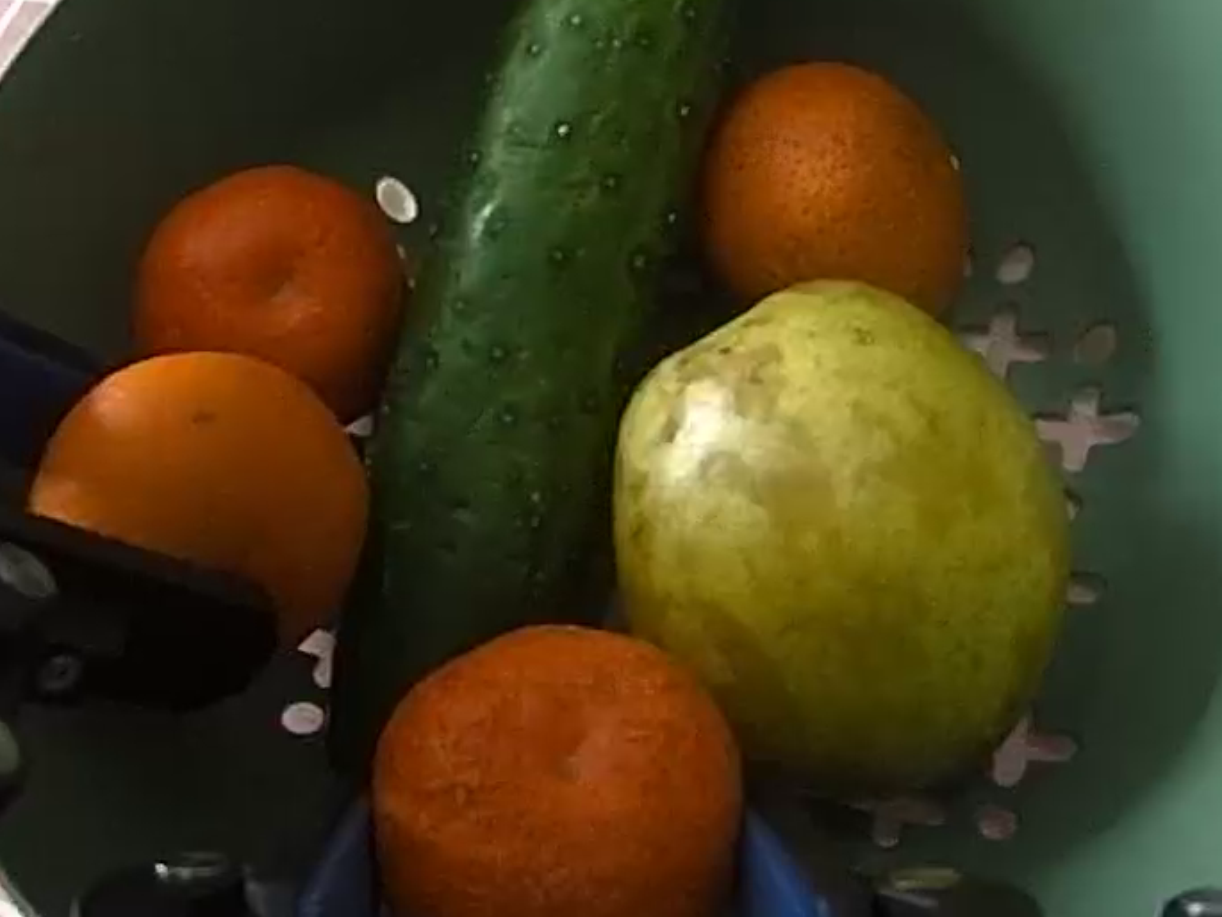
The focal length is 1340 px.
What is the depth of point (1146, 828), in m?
0.15
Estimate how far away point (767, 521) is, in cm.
15.5
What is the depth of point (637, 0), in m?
0.18
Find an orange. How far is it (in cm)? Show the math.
Pixel: (557, 780)
Edges: (372, 796), (733, 846)
Size in the image = √((733 − 372)² + (846 − 796)²) = 364 px
Real size ≈ 3.5 cm
Distance = focal length × real size ÷ size in the image = 1340 × 3.5 ÷ 364 = 12.9 cm
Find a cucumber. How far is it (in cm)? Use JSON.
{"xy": [527, 330], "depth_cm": 18.2}
